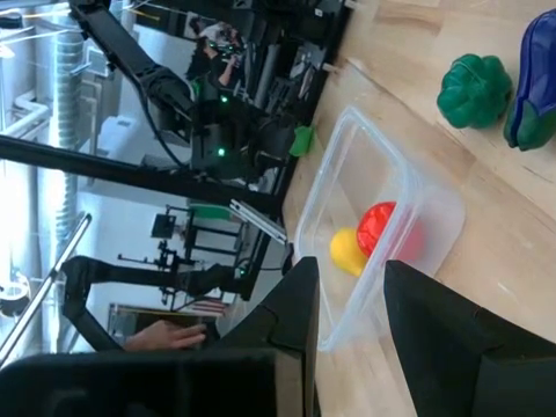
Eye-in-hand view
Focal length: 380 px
In image coordinates, is the dark green toy vegetable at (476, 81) located right or left of the yellow toy lemon?
Right.

Imagine the robot picked up the dark green toy vegetable and placed it at the yellow toy lemon. Would it have moved the object closer to the camera or farther from the camera?
Farther.

I need the image direction: is the dark green toy vegetable up or down from the yellow toy lemon in this shot?
Up.

